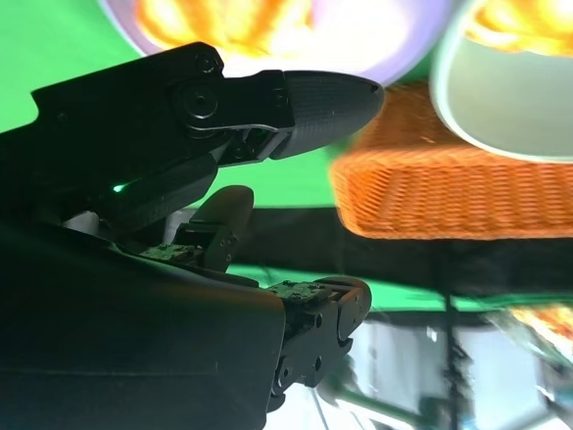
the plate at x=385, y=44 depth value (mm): 254
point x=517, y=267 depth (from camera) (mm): 797
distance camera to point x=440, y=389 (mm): 1351
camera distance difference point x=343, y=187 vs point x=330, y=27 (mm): 91
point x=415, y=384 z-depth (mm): 1437
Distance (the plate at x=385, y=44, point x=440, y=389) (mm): 1410
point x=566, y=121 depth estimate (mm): 223
